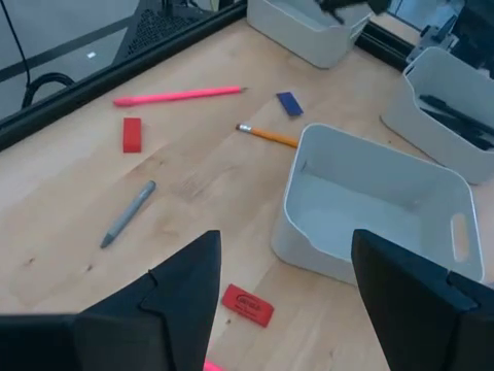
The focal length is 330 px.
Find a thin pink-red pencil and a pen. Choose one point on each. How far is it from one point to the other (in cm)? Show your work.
Thin pink-red pencil: pixel (130, 101), depth ≈ 42.4 cm
Pen: pixel (128, 214), depth ≈ 34.2 cm
Offset across the image ≈ 14.1 cm
Depth offset = 42.4 − 34.2 = 8.2 cm
Distance = √(offset across the image² + depth offset²) = √(14.1² + 8.2²) = 16.3 cm
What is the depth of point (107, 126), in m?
0.402
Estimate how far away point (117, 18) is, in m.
1.919
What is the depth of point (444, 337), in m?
0.062
